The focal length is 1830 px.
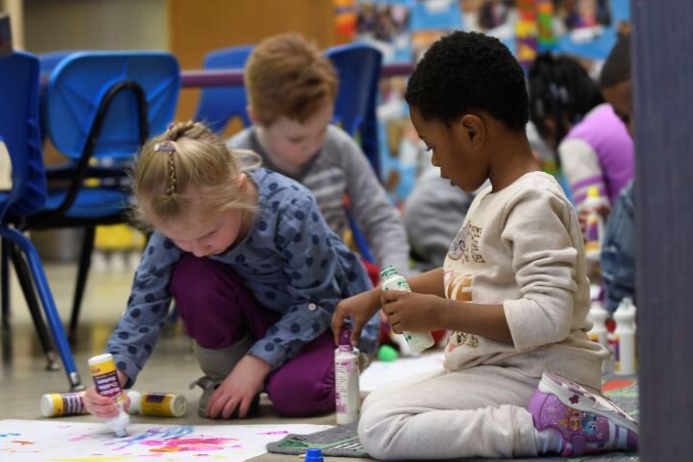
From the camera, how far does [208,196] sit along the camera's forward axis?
3.51 meters

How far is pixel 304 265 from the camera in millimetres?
3853

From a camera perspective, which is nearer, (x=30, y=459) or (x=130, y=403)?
(x=30, y=459)

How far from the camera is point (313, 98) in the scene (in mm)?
5025

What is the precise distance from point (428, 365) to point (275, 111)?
0.83m

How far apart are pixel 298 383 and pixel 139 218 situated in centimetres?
47

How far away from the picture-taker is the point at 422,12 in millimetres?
10606

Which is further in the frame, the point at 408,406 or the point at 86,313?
the point at 86,313

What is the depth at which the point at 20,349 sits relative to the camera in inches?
230

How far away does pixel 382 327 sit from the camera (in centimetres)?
528

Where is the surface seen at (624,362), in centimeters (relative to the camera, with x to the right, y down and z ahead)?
(68, 32, 450)

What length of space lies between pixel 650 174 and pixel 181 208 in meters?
1.47

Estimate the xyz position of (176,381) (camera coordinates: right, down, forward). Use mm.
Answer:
(-429, 379, 4609)

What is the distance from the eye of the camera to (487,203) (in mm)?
3127

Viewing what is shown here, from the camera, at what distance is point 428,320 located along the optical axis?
9.55 ft

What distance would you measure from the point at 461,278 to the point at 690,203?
1079 mm

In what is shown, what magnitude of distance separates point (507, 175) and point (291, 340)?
0.92m

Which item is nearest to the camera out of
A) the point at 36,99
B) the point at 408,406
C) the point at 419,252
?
the point at 408,406

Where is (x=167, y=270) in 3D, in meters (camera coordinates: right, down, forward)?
(-0.38, 0.08, 3.92)

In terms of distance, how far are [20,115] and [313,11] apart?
21.1 ft

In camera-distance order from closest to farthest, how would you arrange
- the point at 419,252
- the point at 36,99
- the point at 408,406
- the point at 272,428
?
the point at 408,406, the point at 272,428, the point at 36,99, the point at 419,252

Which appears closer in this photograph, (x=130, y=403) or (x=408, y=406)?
(x=408, y=406)

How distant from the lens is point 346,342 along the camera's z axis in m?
3.62
